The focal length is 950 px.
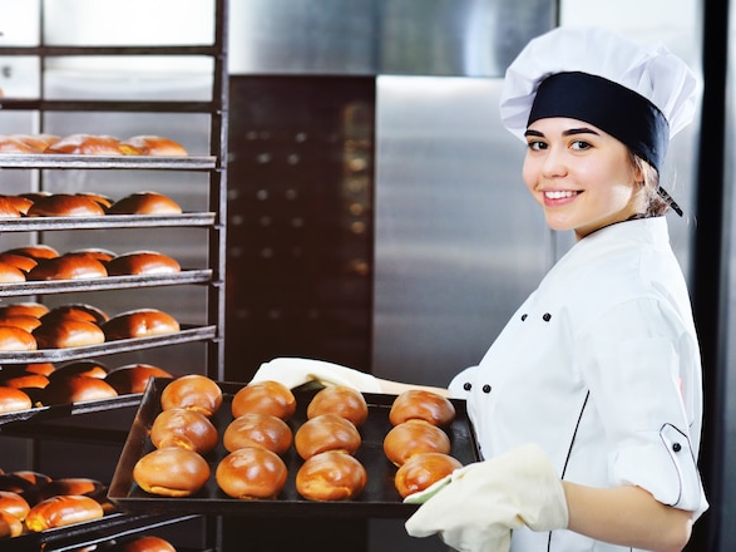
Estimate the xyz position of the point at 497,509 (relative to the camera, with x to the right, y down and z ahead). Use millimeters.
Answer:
(186, 337, 1372)

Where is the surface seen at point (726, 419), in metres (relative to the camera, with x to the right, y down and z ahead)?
(1.27, 0.51, 3.36)

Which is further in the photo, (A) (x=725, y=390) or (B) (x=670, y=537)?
(A) (x=725, y=390)

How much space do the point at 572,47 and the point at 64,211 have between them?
1358 mm

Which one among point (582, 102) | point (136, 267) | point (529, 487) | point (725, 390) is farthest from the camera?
point (725, 390)

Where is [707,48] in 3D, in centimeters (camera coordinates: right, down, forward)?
(128, -86, 357)

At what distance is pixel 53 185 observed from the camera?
12.5 feet

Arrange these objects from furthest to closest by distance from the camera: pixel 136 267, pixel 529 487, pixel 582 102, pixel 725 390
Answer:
pixel 725 390 → pixel 136 267 → pixel 582 102 → pixel 529 487

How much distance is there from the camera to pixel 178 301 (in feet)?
12.6

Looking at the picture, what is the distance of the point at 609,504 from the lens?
4.61 ft

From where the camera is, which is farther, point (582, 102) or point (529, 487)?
point (582, 102)

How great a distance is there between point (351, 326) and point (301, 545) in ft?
2.99

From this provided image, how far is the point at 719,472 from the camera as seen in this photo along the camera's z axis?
3.40 m

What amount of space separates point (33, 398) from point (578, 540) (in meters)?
1.45

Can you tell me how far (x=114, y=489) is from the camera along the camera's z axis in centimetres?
157

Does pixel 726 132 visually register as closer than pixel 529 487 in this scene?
No

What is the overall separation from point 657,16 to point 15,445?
3015mm

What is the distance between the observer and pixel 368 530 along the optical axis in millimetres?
3693

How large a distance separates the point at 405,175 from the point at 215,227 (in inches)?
49.2

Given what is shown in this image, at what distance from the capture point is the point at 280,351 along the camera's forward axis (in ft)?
13.0

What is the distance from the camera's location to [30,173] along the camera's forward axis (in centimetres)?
378

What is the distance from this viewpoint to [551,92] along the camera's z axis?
1716mm

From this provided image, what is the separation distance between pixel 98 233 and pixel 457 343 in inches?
59.2
